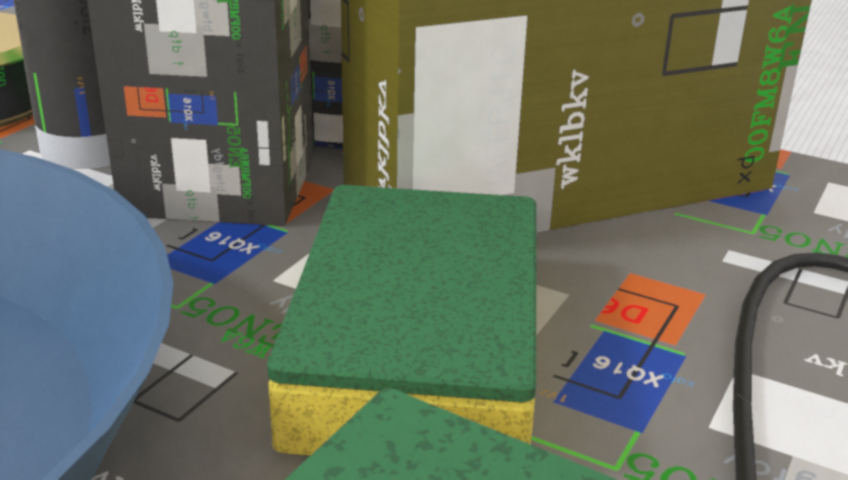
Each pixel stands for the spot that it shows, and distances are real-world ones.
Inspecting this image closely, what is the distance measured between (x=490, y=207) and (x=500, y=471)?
0.469ft

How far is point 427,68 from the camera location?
0.352 meters

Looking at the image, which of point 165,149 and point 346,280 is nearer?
point 346,280

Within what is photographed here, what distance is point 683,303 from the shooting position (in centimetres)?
36.4

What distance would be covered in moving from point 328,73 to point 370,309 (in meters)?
0.177

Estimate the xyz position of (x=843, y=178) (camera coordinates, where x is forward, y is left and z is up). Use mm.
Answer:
(457, -186, 27)

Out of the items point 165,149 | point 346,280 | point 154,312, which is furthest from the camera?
point 165,149

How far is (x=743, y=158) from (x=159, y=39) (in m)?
0.239

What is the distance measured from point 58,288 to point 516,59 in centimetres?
17.4

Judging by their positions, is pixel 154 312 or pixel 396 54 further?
pixel 396 54

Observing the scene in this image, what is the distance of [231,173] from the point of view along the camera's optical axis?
39.6 cm

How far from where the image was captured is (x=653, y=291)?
0.371m

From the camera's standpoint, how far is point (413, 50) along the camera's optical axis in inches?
13.66

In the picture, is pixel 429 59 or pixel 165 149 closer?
pixel 429 59

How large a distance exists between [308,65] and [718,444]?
233 millimetres

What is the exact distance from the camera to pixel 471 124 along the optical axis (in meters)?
0.370

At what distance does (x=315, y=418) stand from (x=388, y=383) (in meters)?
0.024

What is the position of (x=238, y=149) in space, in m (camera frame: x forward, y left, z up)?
(0.391, 0.070, 0.034)

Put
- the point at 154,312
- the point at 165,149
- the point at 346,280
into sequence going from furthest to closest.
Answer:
the point at 165,149 > the point at 346,280 > the point at 154,312

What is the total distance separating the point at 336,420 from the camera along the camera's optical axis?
0.281 m

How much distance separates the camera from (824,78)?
2441 mm

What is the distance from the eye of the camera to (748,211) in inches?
16.81

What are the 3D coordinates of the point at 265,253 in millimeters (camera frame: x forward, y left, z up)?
(388, 60, -5)
